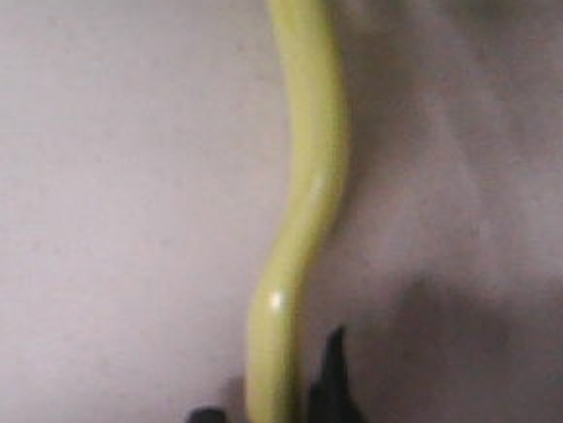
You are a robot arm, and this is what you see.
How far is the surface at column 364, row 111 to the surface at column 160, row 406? 0.050 m
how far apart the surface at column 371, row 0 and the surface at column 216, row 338 0.052 m
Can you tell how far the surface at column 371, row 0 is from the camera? 0.132 m
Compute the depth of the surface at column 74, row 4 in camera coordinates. 0.137 m
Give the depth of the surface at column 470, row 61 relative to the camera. 0.129 m
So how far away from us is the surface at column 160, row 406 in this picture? 0.135 m
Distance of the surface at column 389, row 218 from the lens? 0.133 m
